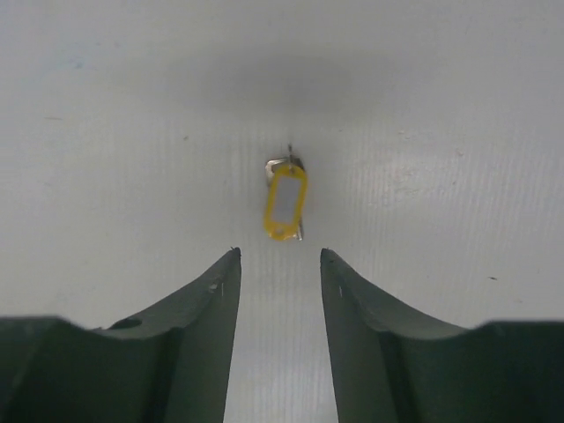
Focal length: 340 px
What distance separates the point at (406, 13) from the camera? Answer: 0.192 metres
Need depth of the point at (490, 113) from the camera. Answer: 0.199 metres
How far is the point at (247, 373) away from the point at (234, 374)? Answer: 0.009 metres
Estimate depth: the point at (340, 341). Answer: 0.096 metres
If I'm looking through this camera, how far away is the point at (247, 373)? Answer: 0.247 metres
